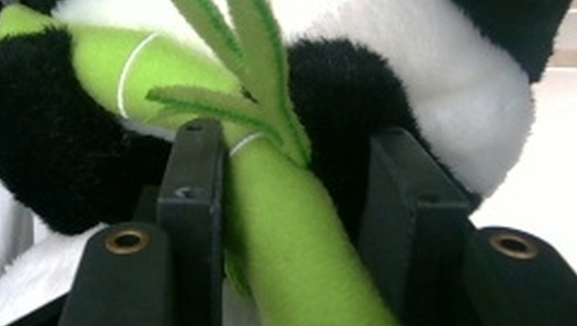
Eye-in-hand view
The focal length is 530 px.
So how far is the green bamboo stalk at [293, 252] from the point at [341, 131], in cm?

Close to 3 cm.

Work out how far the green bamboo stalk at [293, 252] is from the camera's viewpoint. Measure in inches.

Estimated at 3 in.

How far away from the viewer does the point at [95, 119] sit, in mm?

It's roughly 116 mm from the lens.

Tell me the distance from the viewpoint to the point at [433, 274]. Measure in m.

Somewhere near 0.08 m.

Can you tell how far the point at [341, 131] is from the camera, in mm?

Depth: 100 mm.

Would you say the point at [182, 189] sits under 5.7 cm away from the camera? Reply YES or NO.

NO

